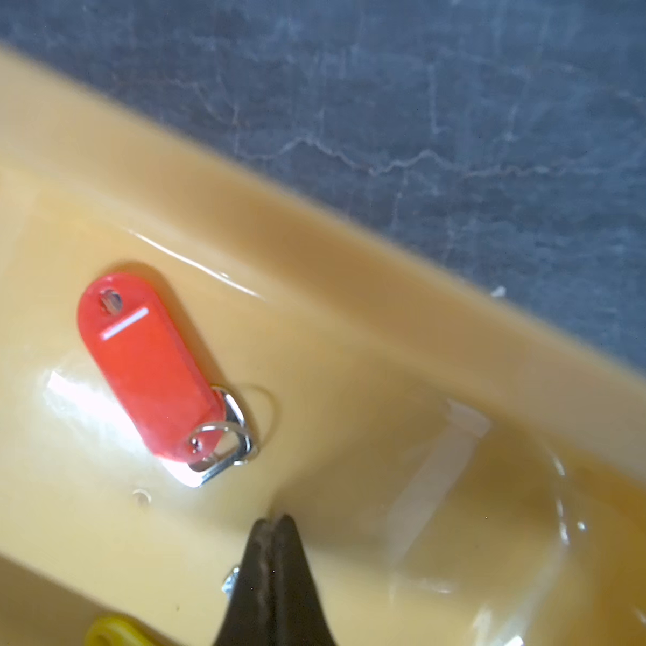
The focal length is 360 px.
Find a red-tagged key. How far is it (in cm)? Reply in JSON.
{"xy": [166, 395], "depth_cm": 9.1}
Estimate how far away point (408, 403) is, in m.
0.088
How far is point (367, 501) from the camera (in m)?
0.094
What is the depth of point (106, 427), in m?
0.097
